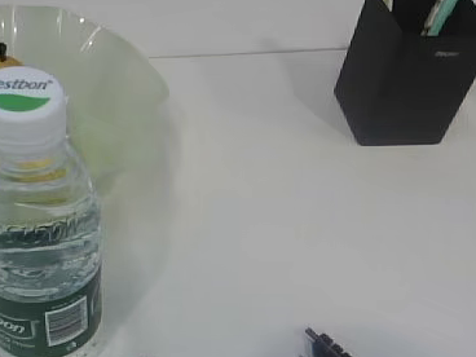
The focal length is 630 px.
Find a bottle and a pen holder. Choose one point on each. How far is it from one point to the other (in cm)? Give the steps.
Bottle: at (34, 214), depth ~ 25.6 cm
Pen holder: at (405, 82), depth ~ 46.5 cm
Offset in the image plane ~ 23.6 cm
Depth offset = 46.5 - 25.6 = 20.9 cm
Total distance = sqrt(offset in the image plane**2 + depth offset**2) = sqrt(23.6**2 + 20.9**2) = 31.5 cm
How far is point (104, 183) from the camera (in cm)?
41.7
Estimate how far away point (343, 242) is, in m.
0.444
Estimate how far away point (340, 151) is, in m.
0.505
